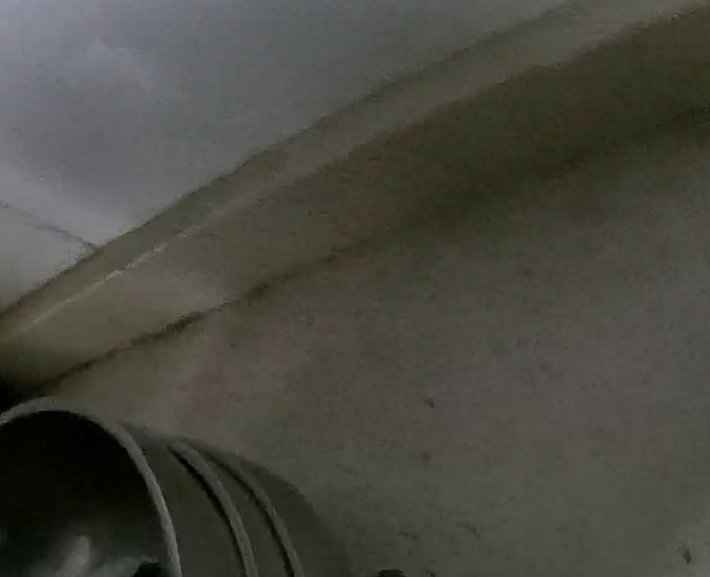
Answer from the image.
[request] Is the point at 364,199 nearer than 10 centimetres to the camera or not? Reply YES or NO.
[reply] NO.
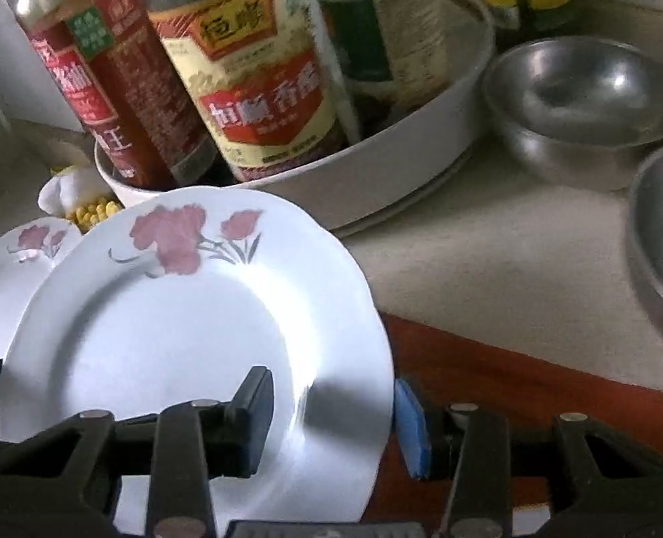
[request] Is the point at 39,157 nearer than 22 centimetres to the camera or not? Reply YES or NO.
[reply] NO.
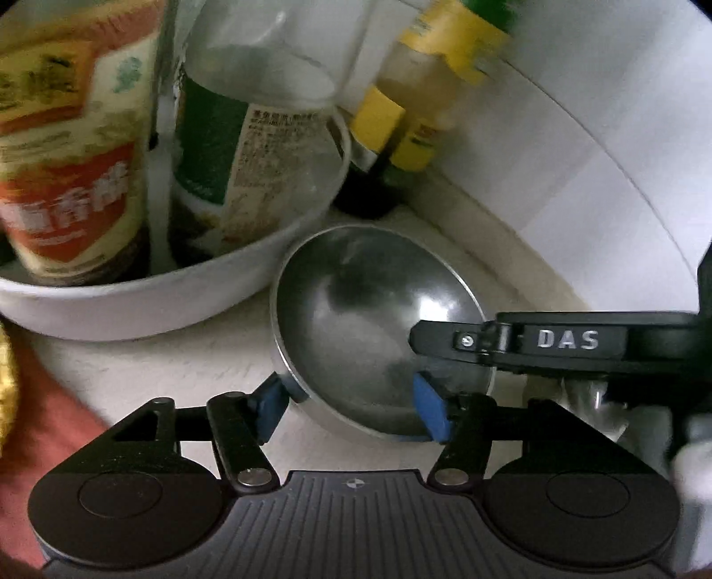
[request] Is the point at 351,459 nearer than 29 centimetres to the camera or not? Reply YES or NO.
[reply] YES.
